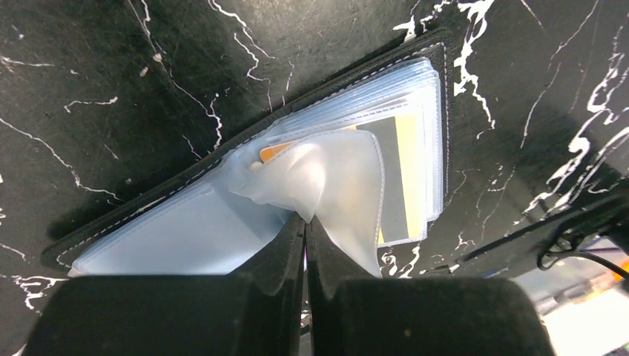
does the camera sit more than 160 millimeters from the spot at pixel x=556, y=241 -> Yep.
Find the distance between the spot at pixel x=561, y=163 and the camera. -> 219 millimeters.
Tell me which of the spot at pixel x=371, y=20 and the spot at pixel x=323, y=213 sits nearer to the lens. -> The spot at pixel x=371, y=20.
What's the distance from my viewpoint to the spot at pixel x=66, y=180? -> 98 millimeters.
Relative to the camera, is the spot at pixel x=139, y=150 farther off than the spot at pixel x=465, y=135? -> Nope.
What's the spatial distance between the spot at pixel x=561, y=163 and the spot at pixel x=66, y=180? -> 278 millimeters.
